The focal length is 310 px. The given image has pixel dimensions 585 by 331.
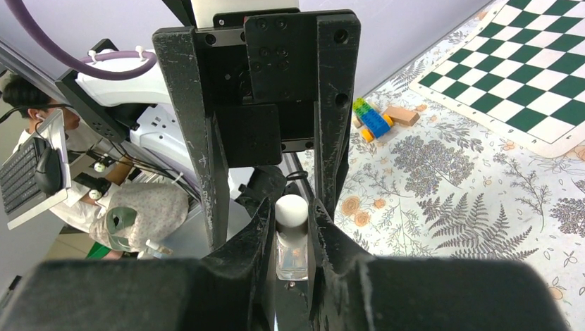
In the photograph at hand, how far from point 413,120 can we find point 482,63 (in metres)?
0.168

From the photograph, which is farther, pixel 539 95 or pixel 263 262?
pixel 539 95

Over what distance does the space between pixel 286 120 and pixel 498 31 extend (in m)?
0.608

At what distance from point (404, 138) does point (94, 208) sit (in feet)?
4.476

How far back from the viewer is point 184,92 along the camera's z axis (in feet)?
0.526

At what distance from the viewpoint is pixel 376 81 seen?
2.629ft

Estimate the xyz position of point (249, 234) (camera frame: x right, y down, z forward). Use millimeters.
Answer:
(-13, 21, 95)

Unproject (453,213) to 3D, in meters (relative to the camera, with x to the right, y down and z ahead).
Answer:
(0.225, 0.067, 0.423)

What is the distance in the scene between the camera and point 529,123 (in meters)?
0.434

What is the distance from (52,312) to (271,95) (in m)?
0.161

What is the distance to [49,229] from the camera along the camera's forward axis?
6.733ft

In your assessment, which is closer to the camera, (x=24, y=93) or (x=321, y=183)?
(x=321, y=183)

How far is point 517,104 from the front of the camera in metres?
0.466

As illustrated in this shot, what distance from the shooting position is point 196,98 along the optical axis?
0.161 meters

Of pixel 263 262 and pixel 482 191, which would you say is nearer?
pixel 263 262

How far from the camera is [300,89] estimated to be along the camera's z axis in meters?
0.179

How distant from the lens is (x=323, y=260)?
0.075 meters

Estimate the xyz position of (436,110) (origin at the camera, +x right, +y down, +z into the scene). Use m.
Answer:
(0.267, -0.101, 0.562)

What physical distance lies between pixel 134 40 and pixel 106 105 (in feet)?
0.966

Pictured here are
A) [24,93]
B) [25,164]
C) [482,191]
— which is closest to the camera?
[482,191]

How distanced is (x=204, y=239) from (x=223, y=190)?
64.2 cm

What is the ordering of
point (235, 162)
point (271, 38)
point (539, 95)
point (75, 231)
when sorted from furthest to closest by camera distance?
point (75, 231) > point (539, 95) > point (235, 162) > point (271, 38)

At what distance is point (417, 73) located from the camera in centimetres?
66.1
